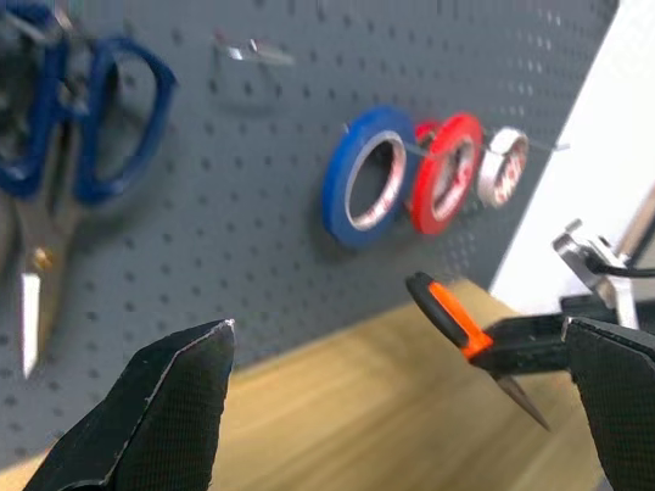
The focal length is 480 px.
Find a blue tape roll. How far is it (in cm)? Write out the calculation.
Position in the image: (382, 124)
Endpoints: (338, 239), (401, 112)
Size in pixels = √((401 - 338)² + (239 - 112)²) = 142 px
Real size ≈ 11.0 cm
Distance = focal length · real size / size in pixels = 480 · 11.0 / 142 = 37.2 cm
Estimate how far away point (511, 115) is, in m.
0.52
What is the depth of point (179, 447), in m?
0.07
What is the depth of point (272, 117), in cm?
30.8
